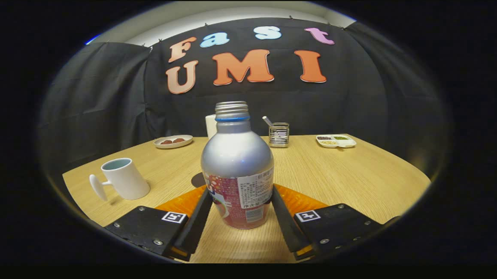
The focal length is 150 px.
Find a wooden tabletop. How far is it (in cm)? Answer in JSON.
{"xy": [345, 175], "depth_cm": 21.6}
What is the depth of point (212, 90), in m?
0.742
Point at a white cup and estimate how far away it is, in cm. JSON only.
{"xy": [124, 178], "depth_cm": 15.4}
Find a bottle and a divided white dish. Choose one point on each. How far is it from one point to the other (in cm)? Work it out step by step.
Bottle: pixel (237, 171), depth ≈ 9.7 cm
Divided white dish: pixel (336, 140), depth ≈ 40.8 cm
Offset in the image plane ≈ 29.6 cm
Depth offset = 40.8 − 9.7 = 31.1 cm
Straight-line distance = √(offset in the image plane² + depth offset²) = √(29.6² + 31.1²) = 42.9 cm
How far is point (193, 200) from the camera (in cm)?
10.6
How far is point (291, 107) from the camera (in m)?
0.664
